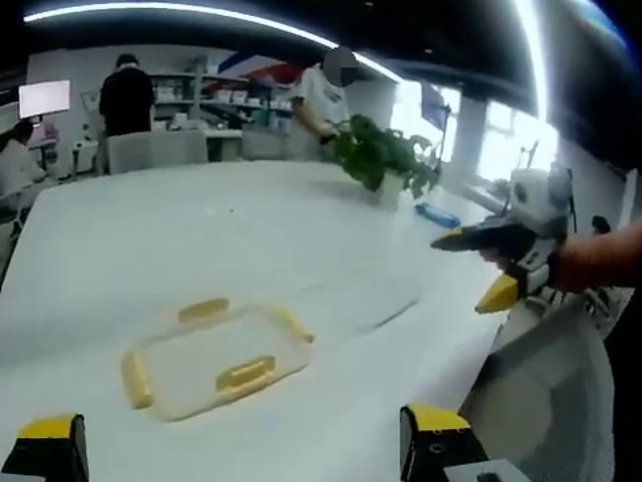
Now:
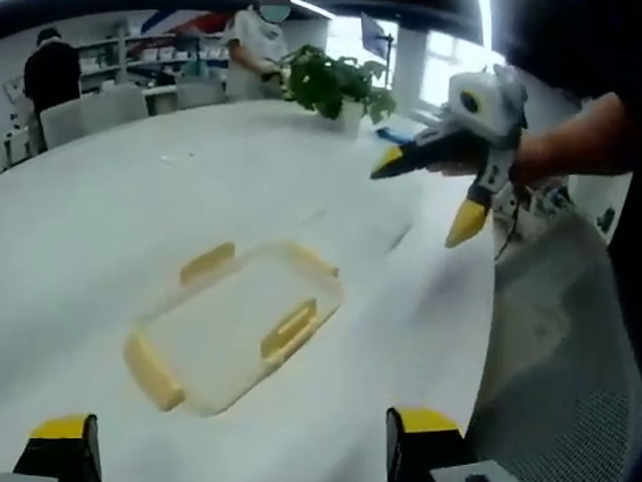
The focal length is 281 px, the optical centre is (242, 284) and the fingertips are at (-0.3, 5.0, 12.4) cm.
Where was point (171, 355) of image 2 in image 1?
[154, 373]
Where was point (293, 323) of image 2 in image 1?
[246, 370]
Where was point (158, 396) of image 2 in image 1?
[134, 399]
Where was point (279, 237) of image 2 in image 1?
[273, 301]
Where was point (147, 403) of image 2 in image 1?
[125, 402]
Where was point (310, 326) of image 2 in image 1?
[266, 377]
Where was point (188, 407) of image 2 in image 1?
[153, 411]
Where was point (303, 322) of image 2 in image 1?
[258, 372]
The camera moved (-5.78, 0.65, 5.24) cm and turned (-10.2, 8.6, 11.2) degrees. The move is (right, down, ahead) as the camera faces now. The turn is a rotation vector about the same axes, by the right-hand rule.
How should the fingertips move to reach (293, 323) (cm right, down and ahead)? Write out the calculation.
Match in image 1: (246, 370)
Lens distortion: small
Corrected for the turn = (246, 370) rotated by (10.2, -8.6, -11.2) degrees = (216, 320)
Shift in x = 216 − 293 = -77 px
Pixels from centre = 216 − 242 = -26 px
Depth = (focal length × move right − pixels from centre × move ahead) / shift = (281 × (-5.78) − (-26) × 5.24) / (-77) = (-1624.18 − (-136.24)) / (-77) = -1487.94 / (-77) = 19.3 cm
Right of the camera = (x − centre x) × depth / focal length = (293 − 242) × 19.3 / 281 = 3.5 cm
Down from the camera = (y − centre y) × depth / focal length = (323 − 284) × 19.3 / 281 = 2.7 cm
From the fingertips = (right, down, depth) − fingertips = (3.5, 2.7, 19.3) − (-0.3, 5.0, 12.4) = (3.8, -2.3, 6.9) cm
If I closed now, would that point be between the fingertips? no
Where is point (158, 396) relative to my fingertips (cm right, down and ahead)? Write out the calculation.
Match in image 1: (134, 399)
Lens distortion: too large to triangulate
Estimated depth ≈ 17.8 cm
Right of the camera ≈ -5.9 cm
Down from the camera ≈ 7.8 cm
From the fingertips = (right, down, depth) − fingertips = (-5.9, 7.8, 17.8) − (-0.3, 5.0, 12.4) = (-5.6, 2.8, 5.4) cm
If I closed now, would that point be between the fingertips? no
